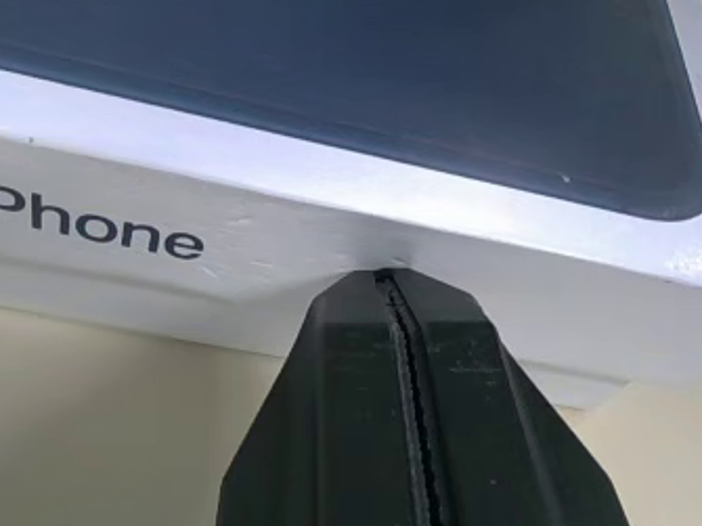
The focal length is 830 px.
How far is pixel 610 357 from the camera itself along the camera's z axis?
115mm

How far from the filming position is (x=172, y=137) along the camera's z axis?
0.281 feet

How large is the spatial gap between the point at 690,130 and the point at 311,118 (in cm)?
5.6

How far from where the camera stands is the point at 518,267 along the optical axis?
97mm

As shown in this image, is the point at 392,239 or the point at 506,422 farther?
the point at 392,239

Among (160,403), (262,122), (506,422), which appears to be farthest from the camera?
(160,403)

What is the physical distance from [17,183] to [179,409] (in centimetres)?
4.5

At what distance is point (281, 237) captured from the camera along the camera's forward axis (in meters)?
0.093

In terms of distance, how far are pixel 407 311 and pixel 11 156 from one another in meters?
0.044

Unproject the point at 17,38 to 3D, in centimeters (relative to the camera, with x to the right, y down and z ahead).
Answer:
(-3.6, -2.4, 8.7)

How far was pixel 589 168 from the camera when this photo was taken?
0.104 metres

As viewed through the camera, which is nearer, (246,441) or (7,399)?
(246,441)

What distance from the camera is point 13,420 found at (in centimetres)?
11.1

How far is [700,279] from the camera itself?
99 millimetres

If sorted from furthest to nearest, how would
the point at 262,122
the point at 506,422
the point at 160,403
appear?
1. the point at 160,403
2. the point at 262,122
3. the point at 506,422

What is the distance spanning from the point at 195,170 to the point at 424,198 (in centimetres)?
2.5

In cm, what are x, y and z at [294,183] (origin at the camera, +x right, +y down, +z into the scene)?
(-0.6, -0.8, 8.7)

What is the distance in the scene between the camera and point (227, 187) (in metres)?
0.085

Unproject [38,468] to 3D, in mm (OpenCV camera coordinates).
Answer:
(-42, 28, 109)

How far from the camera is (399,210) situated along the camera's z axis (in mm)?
90

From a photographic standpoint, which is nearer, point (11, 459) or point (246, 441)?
point (246, 441)
